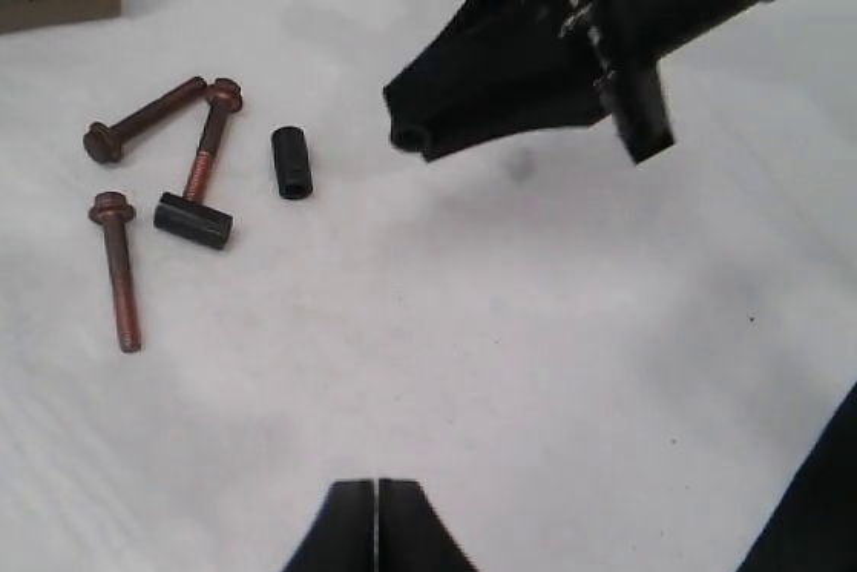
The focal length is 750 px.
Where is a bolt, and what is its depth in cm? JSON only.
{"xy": [112, 213], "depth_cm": 34.4}
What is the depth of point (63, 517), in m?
0.300
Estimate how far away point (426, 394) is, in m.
0.364
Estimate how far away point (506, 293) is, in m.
0.399
